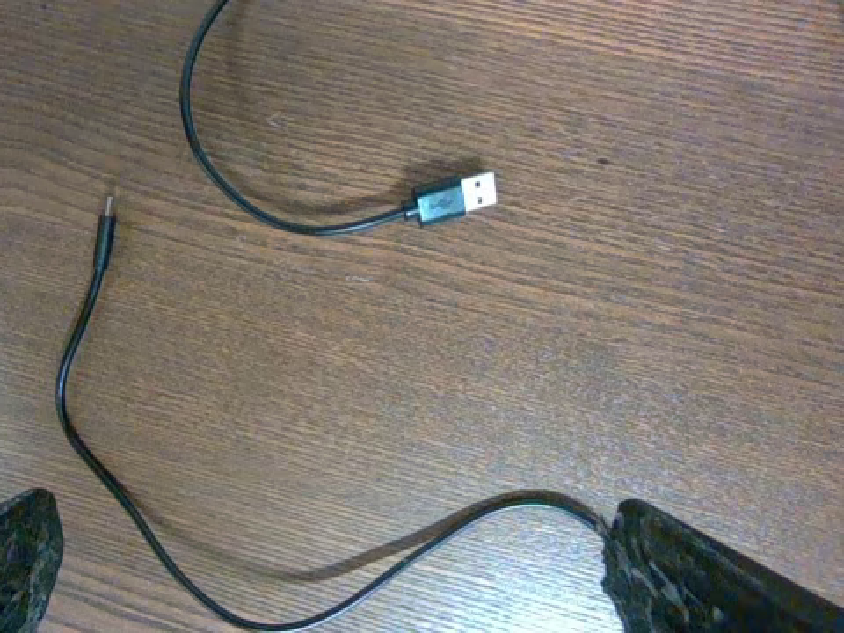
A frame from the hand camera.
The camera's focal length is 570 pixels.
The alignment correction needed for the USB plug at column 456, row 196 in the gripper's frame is four centimetres to the right and two centimetres up.
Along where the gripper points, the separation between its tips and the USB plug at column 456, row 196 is thirteen centimetres.
